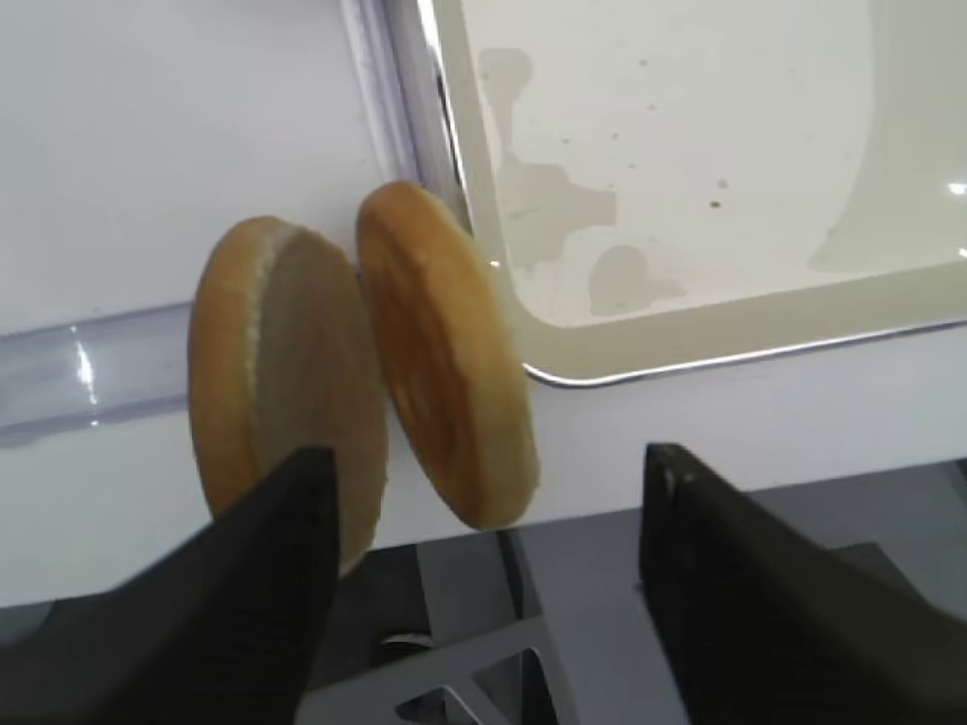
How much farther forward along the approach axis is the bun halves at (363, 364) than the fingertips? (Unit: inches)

3.6 inches

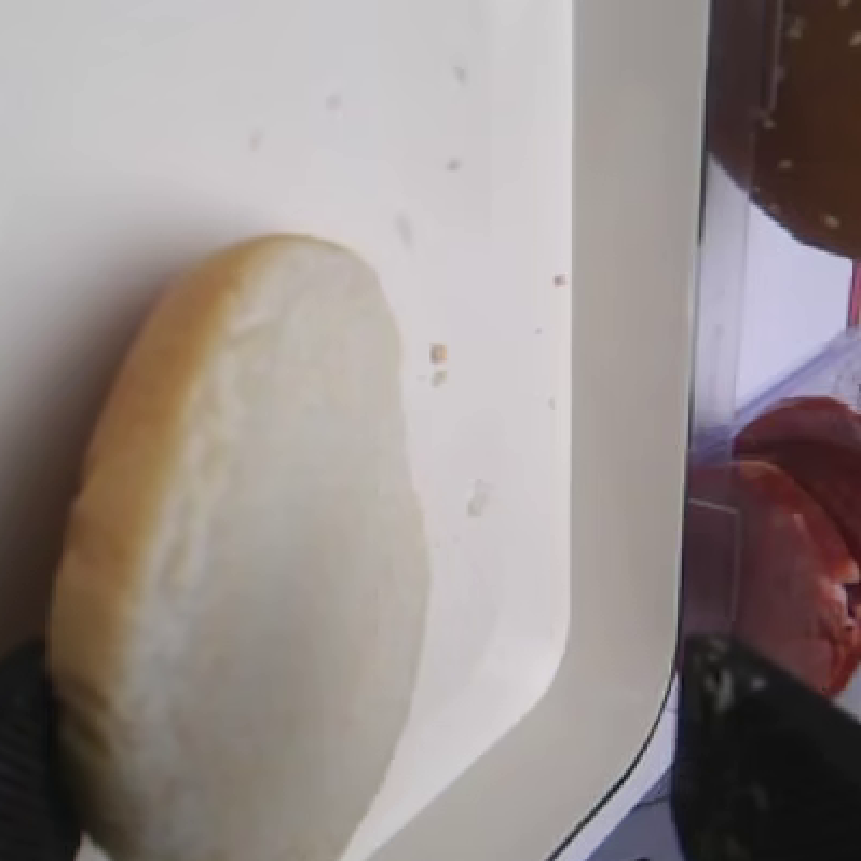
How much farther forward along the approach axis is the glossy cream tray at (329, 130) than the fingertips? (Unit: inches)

2.7 inches

